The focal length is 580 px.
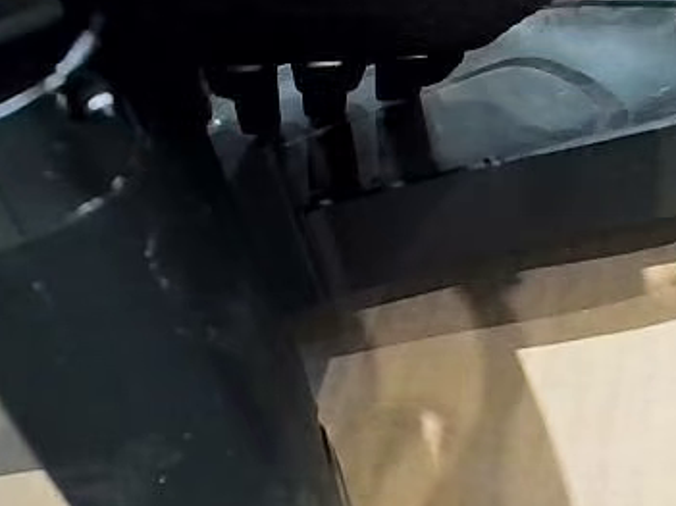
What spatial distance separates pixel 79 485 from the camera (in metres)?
0.06

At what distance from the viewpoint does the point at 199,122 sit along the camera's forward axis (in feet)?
0.23

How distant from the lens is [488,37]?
0.281 ft

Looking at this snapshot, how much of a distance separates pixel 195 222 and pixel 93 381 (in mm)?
20

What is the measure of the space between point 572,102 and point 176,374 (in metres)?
0.14

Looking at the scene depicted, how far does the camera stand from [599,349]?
0.14 meters

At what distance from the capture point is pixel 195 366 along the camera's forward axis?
63 millimetres

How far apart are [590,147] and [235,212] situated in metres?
0.08

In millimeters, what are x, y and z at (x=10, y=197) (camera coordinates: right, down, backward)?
(-29, -5, -49)

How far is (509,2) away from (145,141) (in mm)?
44

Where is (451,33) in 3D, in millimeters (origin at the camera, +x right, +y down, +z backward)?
(15, -29, -80)

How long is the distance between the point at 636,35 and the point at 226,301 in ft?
0.56

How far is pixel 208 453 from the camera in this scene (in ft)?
0.22

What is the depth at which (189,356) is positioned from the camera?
0.06 m

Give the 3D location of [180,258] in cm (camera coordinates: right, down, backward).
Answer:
(-1.7, 0.1, -6.0)

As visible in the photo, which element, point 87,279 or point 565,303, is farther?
point 565,303

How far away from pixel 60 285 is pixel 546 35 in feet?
0.59

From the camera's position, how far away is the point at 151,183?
5.7 cm

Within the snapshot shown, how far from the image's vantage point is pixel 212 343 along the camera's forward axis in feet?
0.21

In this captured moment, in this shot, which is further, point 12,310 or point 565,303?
point 565,303
